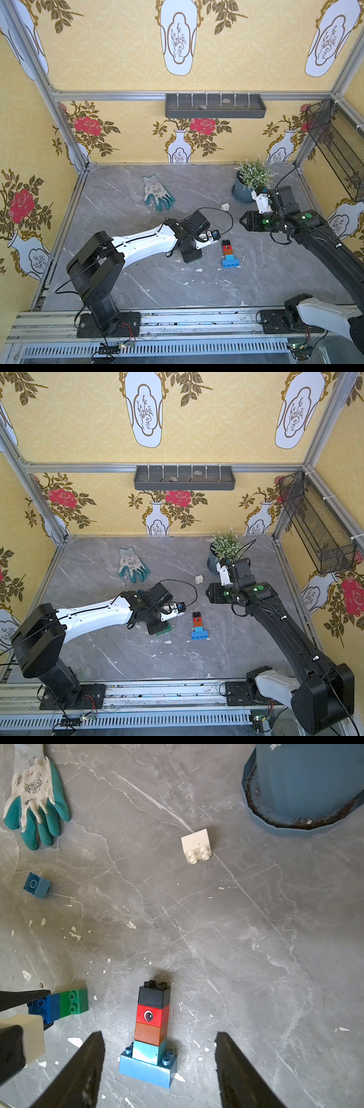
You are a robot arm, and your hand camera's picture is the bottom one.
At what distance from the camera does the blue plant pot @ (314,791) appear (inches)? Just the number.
7.5

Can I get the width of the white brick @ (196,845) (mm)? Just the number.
32

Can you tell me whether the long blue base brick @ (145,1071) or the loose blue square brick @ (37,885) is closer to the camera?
long blue base brick

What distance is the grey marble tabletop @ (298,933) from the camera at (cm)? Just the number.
23.4

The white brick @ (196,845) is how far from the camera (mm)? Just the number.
250

